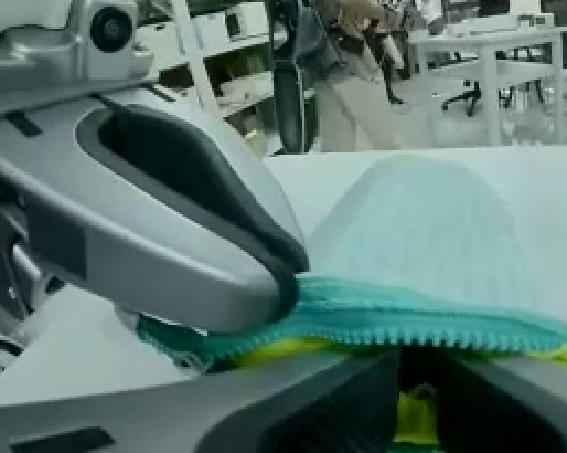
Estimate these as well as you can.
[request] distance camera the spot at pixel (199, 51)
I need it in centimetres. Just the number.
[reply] 211.0
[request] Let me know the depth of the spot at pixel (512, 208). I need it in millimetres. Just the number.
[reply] 232
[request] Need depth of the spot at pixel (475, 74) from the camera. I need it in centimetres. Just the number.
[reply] 155.6
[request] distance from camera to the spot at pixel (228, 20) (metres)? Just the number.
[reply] 2.427
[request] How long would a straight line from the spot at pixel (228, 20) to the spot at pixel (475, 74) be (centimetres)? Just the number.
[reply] 189.8
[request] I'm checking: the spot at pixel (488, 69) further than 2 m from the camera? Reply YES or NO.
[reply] NO
